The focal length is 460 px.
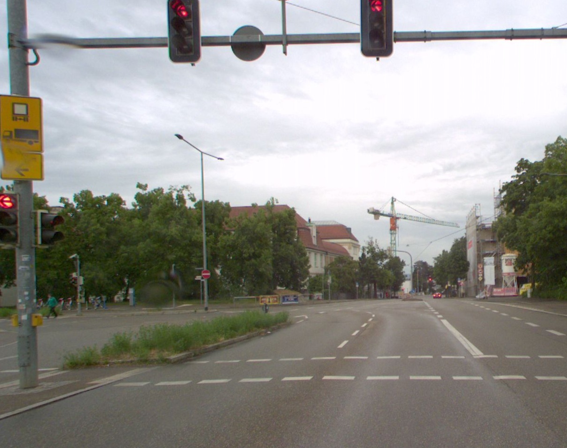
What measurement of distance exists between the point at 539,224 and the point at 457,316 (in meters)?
19.1

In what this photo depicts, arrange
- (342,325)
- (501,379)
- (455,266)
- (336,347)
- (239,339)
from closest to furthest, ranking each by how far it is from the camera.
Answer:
(501,379), (336,347), (239,339), (342,325), (455,266)

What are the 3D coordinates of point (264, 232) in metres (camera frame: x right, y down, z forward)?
(-1.60, 1.05, 54.62)

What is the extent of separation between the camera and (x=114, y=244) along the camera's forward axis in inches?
2730

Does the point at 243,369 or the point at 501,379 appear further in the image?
the point at 243,369

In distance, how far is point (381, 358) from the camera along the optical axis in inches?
356

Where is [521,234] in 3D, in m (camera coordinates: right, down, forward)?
(20.88, 0.62, 36.75)

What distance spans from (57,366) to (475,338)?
10142mm

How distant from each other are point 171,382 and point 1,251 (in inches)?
2240

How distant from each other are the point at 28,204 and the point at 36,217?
8.55 meters

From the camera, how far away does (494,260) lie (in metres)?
65.0

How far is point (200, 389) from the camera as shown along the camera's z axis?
7.30 m

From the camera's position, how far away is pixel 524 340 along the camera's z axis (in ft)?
35.0

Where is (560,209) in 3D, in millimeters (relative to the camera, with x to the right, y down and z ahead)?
(22246, -1470, 33013)

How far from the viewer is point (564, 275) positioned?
121 feet

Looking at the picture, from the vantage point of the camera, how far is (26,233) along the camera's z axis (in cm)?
5746

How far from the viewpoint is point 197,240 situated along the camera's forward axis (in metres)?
54.2

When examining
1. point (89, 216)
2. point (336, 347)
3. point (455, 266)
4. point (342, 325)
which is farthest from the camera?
point (455, 266)

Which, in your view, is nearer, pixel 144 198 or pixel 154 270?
pixel 154 270

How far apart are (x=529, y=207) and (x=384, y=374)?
38782 mm

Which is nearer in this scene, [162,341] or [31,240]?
[162,341]

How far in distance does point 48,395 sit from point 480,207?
7192cm

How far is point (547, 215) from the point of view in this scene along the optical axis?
33106mm
